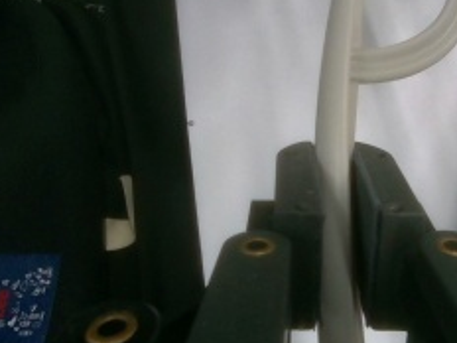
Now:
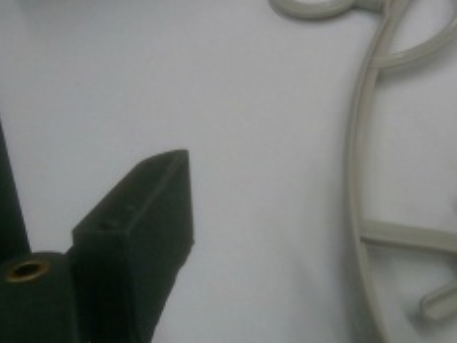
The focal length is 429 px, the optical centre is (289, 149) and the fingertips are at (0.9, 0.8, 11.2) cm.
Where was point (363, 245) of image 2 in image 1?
out of view
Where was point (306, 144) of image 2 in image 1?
out of view
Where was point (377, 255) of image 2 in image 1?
out of view
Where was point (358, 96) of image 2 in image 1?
out of view
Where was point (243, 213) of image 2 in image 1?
[383, 121]
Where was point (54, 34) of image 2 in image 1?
out of view
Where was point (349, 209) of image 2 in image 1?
out of view
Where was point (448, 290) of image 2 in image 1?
out of view
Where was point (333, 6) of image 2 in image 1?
out of view
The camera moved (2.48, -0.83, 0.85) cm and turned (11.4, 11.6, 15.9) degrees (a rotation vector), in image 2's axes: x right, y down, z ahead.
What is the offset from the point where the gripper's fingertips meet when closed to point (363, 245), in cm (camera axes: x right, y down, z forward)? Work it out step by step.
In image 1: out of view, so can't triangulate
Estimated depth ≈ 18.4 cm
Right of the camera = (x − centre x) × depth / focal length = (363 − 289) × 18.4 / 429 = 3.2 cm
Down from the camera = (y − centre y) × depth / focal length = (245 − 149) × 18.4 / 429 = 4.1 cm
Offset = (right, down, depth) − fingertips = (3.2, 4.1, 18.4) − (0.9, 0.8, 11.2) = (2.3, 3.3, 7.2) cm
Between the fingers? no
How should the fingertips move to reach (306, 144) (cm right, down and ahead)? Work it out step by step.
In image 1: out of view, so can't triangulate
Estimated depth ≈ 22.2 cm
Right of the camera = (x − centre x) × depth / focal length = (306 − 289) × 22.2 / 429 = 0.9 cm
Down from the camera = (y − centre y) × depth / focal length = (144 − 149) × 22.2 / 429 = -0.3 cm
Offset = (right, down, depth) − fingertips = (0.9, -0.3, 22.2) − (0.9, 0.8, 11.2) = (0.0, -1.1, 11.0) cm
Between the fingers? no
